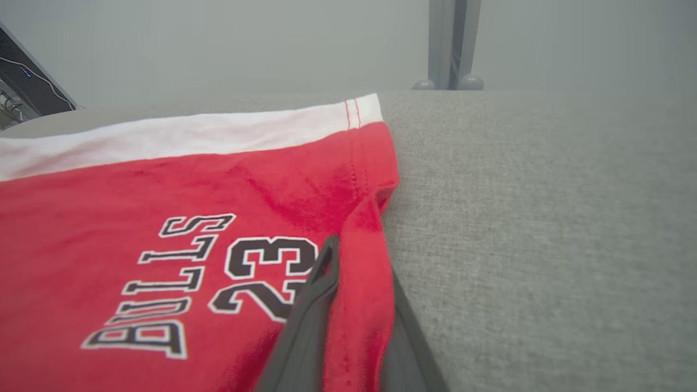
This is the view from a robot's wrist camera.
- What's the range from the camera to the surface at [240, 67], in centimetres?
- 54.4 centimetres.
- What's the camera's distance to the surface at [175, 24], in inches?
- 20.0 inches.
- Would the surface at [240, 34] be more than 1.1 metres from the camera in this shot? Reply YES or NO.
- NO.
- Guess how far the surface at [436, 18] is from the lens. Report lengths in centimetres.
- 38.3 centimetres.
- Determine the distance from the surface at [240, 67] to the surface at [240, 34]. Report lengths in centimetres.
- 6.8 centimetres.
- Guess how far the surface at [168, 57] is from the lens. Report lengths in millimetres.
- 575 millimetres.
